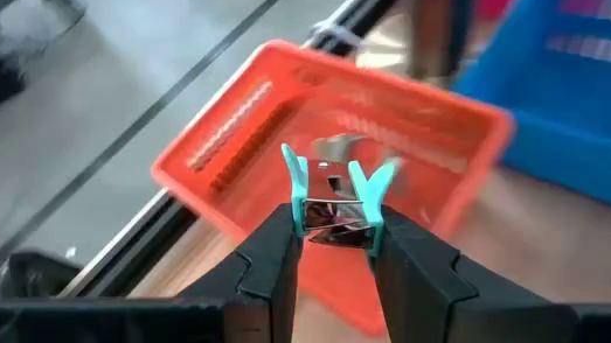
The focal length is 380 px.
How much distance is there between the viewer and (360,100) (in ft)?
0.742

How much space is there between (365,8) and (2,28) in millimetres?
3042

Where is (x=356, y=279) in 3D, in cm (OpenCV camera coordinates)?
(2.8, 5.9, 20.7)

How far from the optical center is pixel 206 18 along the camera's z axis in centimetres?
209.2

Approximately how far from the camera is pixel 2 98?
2.205 metres

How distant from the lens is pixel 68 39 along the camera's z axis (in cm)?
242.0

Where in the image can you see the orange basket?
(277, 126)

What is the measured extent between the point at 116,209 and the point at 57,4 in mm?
1970

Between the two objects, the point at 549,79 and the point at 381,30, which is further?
the point at 381,30

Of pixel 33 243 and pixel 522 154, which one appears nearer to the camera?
pixel 522 154

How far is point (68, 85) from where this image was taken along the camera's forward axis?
211.4cm

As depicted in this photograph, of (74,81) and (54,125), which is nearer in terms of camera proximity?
(54,125)

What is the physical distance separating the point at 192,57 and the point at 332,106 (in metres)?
1.862

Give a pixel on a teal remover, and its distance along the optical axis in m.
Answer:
[335,205], 0.103 m

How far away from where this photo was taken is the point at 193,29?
2.065 meters

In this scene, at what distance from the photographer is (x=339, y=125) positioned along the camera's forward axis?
0.843 ft

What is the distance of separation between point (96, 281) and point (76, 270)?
3.7cm

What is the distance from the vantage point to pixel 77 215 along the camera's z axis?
1.537 metres

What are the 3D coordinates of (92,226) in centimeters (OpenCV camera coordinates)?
(-83.5, 21.8, 147.3)
